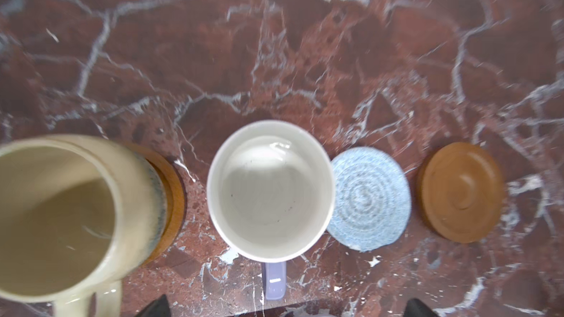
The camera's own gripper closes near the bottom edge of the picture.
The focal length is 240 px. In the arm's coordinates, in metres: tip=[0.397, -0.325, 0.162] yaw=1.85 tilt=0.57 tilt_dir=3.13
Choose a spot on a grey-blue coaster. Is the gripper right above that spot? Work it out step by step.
Grey-blue coaster: at (371, 213)
Where the gripper would land: (267, 265)
Gap right in the picture: about 0.123 m
Gap up in the picture: about 0.024 m
Picture right, in the arm's axes = (cos(yaw), sin(yaw)) = (cos(1.85), sin(1.85)) = (-0.276, 0.961)
Picture up, in the arm's axes = (-sin(yaw), cos(yaw)) = (-0.961, -0.276)
Move = gap right * picture right + gap up * picture up = 0.123 * (-0.276, 0.961) + 0.024 * (-0.961, -0.276) = (-0.057, 0.112) m
Goal = tip + move = (0.397, -0.325) + (-0.057, 0.112) = (0.340, -0.213) m
Length of the move = sqrt((-0.057)^2 + 0.112^2) = 0.126 m
Lined up (within 0.02 m)? 0.126 >= 0.02, so no
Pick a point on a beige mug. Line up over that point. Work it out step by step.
Beige mug: at (56, 207)
Where the gripper would land: (267, 265)
Gap right in the picture: about -0.162 m
Gap up in the picture: about 0.034 m
Picture right, in the arm's axes = (cos(yaw), sin(yaw)) = (cos(1.85), sin(1.85)) = (-0.276, 0.961)
Picture up, in the arm's axes = (-sin(yaw), cos(yaw)) = (-0.961, -0.276)
Move = gap right * picture right + gap up * picture up = -0.162 * (-0.276, 0.961) + 0.034 * (-0.961, -0.276) = (0.012, -0.165) m
Goal = tip + move = (0.397, -0.325) + (0.012, -0.165) = (0.409, -0.490) m
Length of the move = sqrt(0.012^2 + (-0.165)^2) = 0.165 m
Lined up before moving (within 0.02 m)? 0.165 >= 0.02, so no
